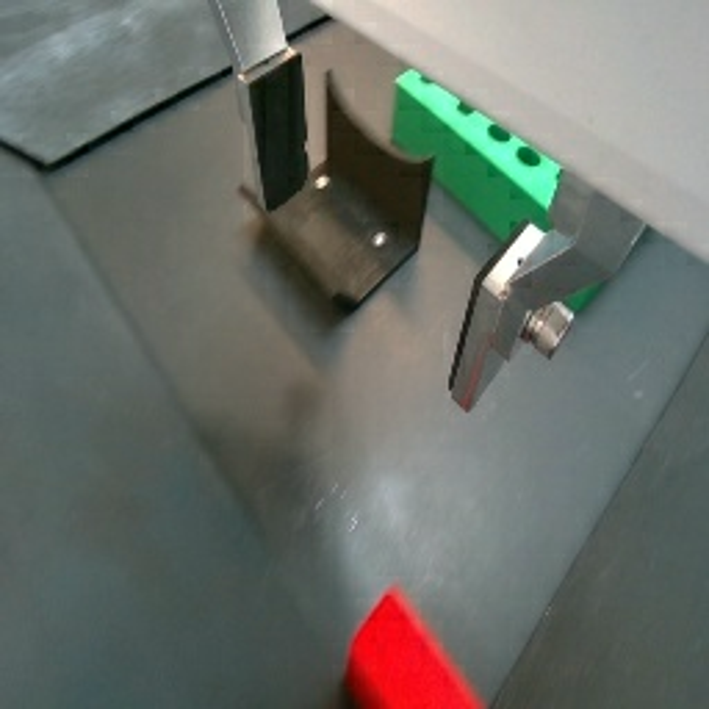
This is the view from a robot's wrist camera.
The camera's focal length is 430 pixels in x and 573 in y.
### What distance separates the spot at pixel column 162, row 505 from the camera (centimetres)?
Around 23.9 cm

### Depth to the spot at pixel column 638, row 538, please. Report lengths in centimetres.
Around 25.5 cm

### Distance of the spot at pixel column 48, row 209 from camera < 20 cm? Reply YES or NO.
NO

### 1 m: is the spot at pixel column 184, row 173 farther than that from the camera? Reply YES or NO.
NO

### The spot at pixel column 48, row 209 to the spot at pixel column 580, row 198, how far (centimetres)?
Around 42.6 cm

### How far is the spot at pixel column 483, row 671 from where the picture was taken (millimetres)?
Around 248 mm

